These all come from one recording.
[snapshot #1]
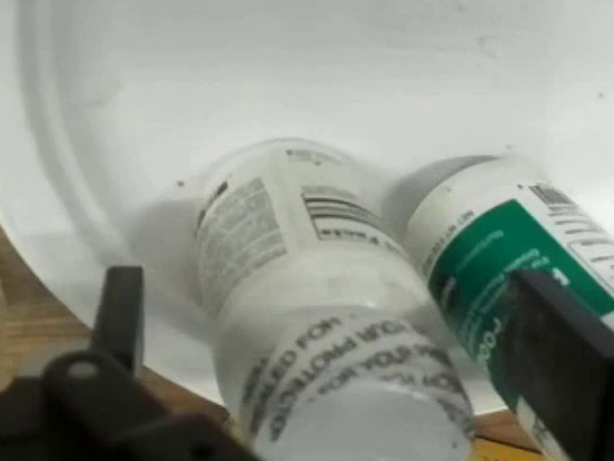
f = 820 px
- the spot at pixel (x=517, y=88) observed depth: 209 mm
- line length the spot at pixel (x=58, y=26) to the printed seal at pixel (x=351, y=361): 95 mm
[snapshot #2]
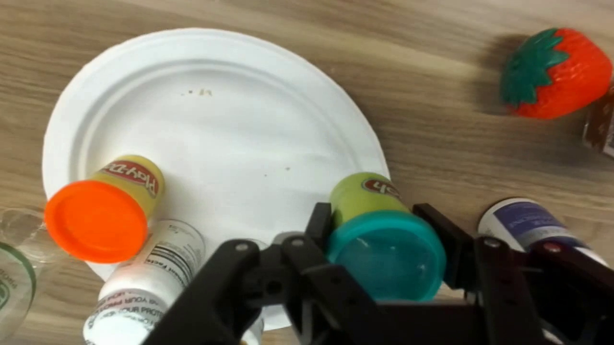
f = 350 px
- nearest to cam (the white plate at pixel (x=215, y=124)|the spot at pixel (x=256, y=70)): the spot at pixel (x=256, y=70)
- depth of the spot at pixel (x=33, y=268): 223 mm
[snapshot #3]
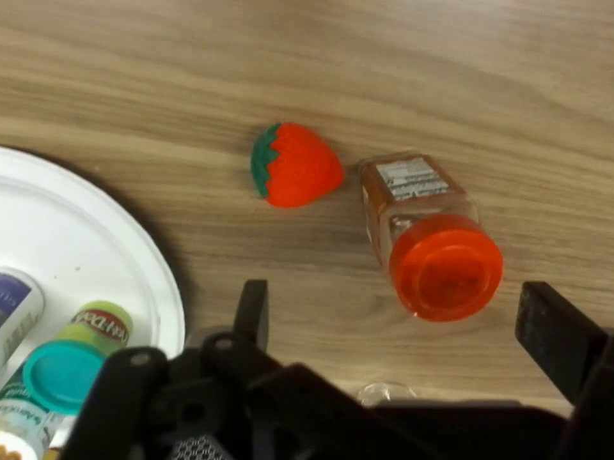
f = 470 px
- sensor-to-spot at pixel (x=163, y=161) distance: 273 mm
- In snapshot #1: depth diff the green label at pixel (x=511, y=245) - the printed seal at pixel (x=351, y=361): 47 mm
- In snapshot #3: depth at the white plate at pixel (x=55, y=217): 281 mm
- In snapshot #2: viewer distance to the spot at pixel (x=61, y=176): 219 mm
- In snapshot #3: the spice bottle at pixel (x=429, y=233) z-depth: 185 mm
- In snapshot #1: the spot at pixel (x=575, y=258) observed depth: 184 mm
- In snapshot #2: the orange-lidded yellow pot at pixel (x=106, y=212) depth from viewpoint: 190 mm
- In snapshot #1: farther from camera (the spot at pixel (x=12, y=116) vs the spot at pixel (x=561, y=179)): the spot at pixel (x=561, y=179)
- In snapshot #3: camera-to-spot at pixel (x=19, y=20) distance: 238 mm
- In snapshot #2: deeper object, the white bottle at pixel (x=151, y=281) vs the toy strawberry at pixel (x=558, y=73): the white bottle
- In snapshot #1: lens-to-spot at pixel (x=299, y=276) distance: 158 mm
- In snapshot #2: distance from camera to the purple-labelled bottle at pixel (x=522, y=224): 213 mm
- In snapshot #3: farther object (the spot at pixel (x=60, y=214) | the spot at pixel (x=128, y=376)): the spot at pixel (x=60, y=214)
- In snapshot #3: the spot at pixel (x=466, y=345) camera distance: 341 mm
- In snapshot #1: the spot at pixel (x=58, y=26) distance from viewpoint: 171 mm
